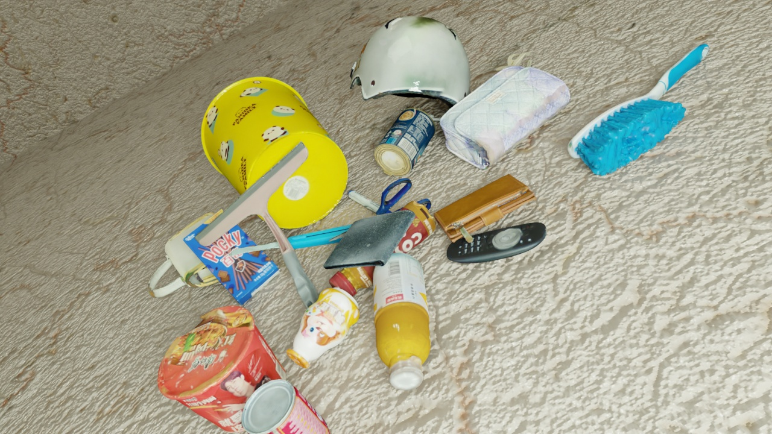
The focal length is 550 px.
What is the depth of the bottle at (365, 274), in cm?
80.5
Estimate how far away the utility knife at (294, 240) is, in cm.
90.7
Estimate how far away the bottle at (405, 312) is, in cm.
68.1
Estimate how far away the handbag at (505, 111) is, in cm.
92.5
